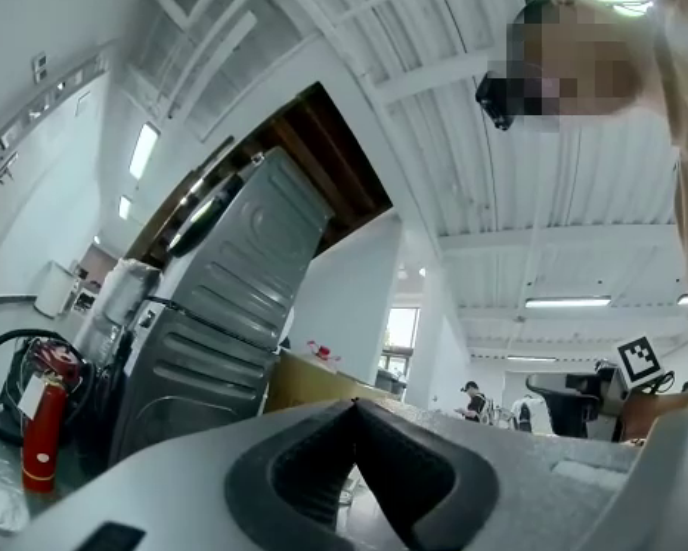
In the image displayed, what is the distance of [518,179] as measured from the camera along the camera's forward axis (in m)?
1.531

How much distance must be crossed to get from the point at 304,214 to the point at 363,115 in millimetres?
891

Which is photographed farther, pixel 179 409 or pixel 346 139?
pixel 346 139

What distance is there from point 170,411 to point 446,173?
2347 millimetres

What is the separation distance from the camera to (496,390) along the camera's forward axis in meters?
3.684

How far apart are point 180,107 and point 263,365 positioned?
2333 mm

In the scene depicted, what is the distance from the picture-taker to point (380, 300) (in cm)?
178.5

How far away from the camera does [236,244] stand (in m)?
0.813

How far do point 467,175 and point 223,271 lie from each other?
198.3 centimetres

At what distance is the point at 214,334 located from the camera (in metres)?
0.721

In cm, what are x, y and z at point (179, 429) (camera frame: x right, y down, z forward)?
(-57.5, 51.8, 57.7)

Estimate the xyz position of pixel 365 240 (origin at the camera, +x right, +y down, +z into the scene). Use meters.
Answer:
(0.219, -0.368, 2.283)

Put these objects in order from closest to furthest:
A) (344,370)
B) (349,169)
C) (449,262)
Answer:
1. (344,370)
2. (349,169)
3. (449,262)

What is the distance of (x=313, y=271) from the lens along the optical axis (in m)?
2.432

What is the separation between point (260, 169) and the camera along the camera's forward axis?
906mm

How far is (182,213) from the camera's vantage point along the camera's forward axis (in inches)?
68.36

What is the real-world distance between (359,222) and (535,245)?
1801 millimetres

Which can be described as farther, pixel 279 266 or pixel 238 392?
pixel 279 266

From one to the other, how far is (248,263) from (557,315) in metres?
4.094

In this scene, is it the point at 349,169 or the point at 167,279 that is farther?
the point at 349,169

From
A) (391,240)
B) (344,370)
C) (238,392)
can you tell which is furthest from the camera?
(391,240)

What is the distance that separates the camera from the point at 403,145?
1.564 metres

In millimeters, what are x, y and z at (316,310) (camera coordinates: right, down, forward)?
(-260, 335, 2090)
